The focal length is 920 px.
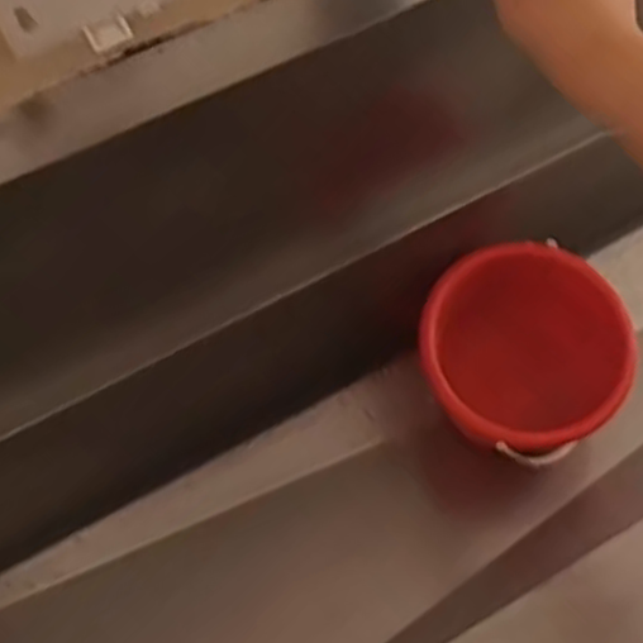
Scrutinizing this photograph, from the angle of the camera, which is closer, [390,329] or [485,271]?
[485,271]

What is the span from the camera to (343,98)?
80.0 centimetres

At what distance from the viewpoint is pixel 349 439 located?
3.066 ft

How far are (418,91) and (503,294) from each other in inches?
7.70

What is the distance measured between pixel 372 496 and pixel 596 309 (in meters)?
0.43

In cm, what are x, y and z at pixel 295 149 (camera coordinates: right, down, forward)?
(-2.3, -15.2, 81.3)

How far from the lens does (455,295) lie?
816mm

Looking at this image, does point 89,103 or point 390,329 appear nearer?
point 89,103

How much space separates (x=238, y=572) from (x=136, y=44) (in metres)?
0.66

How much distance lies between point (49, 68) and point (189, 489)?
44.9 centimetres

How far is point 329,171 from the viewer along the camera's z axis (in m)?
0.82

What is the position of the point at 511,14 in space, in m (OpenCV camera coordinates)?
(0.090, -0.146, 0.423)

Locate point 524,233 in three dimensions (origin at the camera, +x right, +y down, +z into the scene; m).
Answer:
(0.243, -0.105, 1.083)

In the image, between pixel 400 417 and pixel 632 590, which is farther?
pixel 400 417

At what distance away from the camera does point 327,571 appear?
1099 millimetres

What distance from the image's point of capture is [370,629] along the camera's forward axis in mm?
1089

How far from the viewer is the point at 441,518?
3.757ft

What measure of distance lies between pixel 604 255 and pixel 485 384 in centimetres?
30.2

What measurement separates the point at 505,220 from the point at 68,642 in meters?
0.64

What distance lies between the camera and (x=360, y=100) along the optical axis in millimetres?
802

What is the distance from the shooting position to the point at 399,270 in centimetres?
112.1

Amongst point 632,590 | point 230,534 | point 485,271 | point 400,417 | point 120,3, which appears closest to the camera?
point 120,3

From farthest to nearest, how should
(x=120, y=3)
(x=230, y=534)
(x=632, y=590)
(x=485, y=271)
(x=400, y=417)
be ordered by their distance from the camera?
(x=230, y=534)
(x=400, y=417)
(x=485, y=271)
(x=632, y=590)
(x=120, y=3)
